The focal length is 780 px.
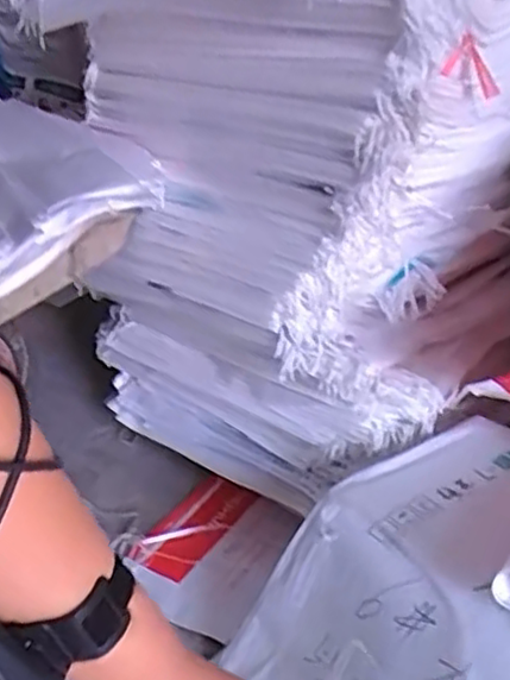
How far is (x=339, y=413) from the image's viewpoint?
1067 mm

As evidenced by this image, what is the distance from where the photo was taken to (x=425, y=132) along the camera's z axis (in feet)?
3.05

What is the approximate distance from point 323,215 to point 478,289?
1.377 ft

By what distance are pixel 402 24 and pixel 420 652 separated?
645 mm

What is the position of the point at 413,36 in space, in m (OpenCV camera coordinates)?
(0.161, -0.311, 0.820)

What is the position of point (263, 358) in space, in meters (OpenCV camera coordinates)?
(0.011, 0.027, 1.128)

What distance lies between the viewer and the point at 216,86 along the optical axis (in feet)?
3.52

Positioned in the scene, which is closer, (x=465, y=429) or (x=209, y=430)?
(x=465, y=429)

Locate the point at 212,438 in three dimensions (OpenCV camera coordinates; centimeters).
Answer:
(-7.0, 15.9, 124.4)

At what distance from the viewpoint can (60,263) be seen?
3.494 feet

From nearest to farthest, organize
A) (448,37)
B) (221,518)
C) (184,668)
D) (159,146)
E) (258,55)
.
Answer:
1. (184,668)
2. (448,37)
3. (258,55)
4. (159,146)
5. (221,518)

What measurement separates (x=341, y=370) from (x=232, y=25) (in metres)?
0.46

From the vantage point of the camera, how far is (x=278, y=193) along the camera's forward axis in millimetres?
1010

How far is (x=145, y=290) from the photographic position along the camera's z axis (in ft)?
3.91

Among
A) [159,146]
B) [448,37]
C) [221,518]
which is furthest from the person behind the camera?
[221,518]

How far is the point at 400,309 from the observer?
107.4 centimetres

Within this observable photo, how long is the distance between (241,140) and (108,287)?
36.5 centimetres

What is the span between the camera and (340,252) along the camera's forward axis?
3.133 feet

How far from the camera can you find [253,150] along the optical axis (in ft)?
3.38

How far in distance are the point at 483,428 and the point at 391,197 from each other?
34.4 centimetres

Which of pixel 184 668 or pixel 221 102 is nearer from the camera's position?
pixel 184 668

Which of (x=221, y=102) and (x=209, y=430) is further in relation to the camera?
(x=209, y=430)

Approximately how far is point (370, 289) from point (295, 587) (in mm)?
390
